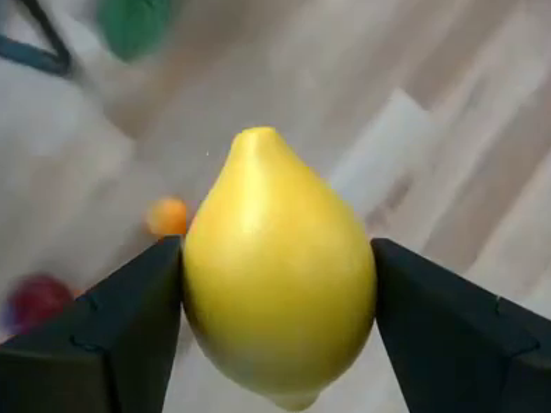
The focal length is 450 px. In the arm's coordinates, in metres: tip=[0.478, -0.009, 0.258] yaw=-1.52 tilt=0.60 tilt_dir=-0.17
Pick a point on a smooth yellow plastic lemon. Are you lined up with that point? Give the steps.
Smooth yellow plastic lemon: pixel (278, 258)
Where the gripper would land if it went straight down: (275, 266)
Error right in the picture: about -0.005 m
Error up in the picture: about -0.001 m
Picture right, in the arm's axes = (cos(yaw), sin(yaw)) = (cos(-1.52), sin(-1.52)) = (0.051, -0.999)
Picture up, in the arm's axes = (-sin(yaw), cos(yaw)) = (0.999, 0.051)
Move = error right * picture right + error up * picture up = -0.005 * (0.051, -0.999) + (-0.001) * (0.999, 0.051) = (-0.001, 0.005) m
New position = tip + move = (0.478, -0.009) + (-0.001, 0.005) = (0.477, -0.004) m
Length of the move = sqrt((-0.001)^2 + 0.005^2) = 0.005 m
Lined up (within 0.02 m)? 0.005 < 0.02, so yes
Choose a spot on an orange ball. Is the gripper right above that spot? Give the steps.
Orange ball: pixel (167, 213)
Where the gripper would land if it went straight down: (275, 266)
Error right in the picture: about -0.026 m
Error up in the picture: about 0.050 m
Picture right, in the arm's axes = (cos(yaw), sin(yaw)) = (cos(-1.52), sin(-1.52)) = (0.051, -0.999)
Picture up, in the arm's axes = (-sin(yaw), cos(yaw)) = (0.999, 0.051)
Move = error right * picture right + error up * picture up = -0.026 * (0.051, -0.999) + 0.050 * (0.999, 0.051) = (0.049, 0.029) m
New position = tip + move = (0.478, -0.009) + (0.049, 0.029) = (0.527, 0.020) m
Length of the move = sqrt(0.049^2 + 0.029^2) = 0.057 m
Lined up (within 0.02 m)? 0.057 >= 0.02, so no
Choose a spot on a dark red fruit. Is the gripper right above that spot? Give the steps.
Dark red fruit: pixel (39, 297)
Where the gripper would land if it went straight down: (275, 266)
Error right in the picture: about -0.107 m
Error up in the picture: about -0.008 m
Picture right, in the arm's axes = (cos(yaw), sin(yaw)) = (cos(-1.52), sin(-1.52)) = (0.051, -0.999)
Picture up, in the arm's axes = (-sin(yaw), cos(yaw)) = (0.999, 0.051)
Move = error right * picture right + error up * picture up = -0.107 * (0.051, -0.999) + (-0.008) * (0.999, 0.051) = (-0.013, 0.106) m
New position = tip + move = (0.478, -0.009) + (-0.013, 0.106) = (0.465, 0.097) m
Length of the move = sqrt((-0.013)^2 + 0.106^2) = 0.107 m
Lined up (within 0.02 m)? 0.107 >= 0.02, so no
